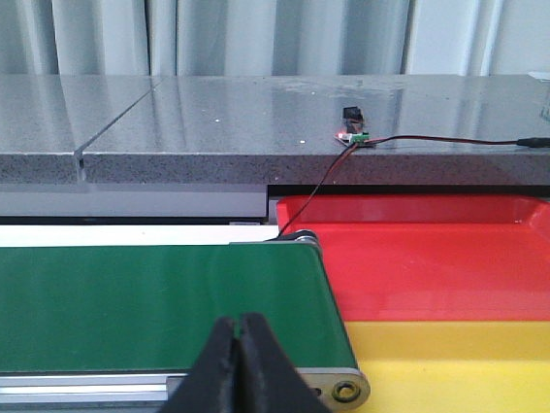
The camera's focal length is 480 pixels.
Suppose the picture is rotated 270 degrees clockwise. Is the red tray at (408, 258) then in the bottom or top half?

top

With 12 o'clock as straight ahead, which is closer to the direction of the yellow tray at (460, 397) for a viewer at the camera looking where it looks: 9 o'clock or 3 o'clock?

3 o'clock

